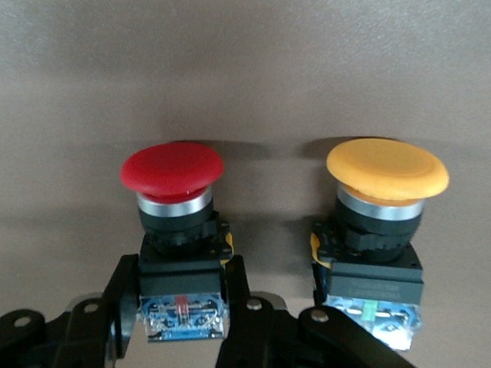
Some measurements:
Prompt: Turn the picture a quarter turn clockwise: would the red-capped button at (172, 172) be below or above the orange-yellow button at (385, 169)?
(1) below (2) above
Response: 2

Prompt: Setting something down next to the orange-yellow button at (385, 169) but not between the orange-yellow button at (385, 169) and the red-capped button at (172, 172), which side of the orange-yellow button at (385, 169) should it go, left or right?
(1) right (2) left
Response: 1

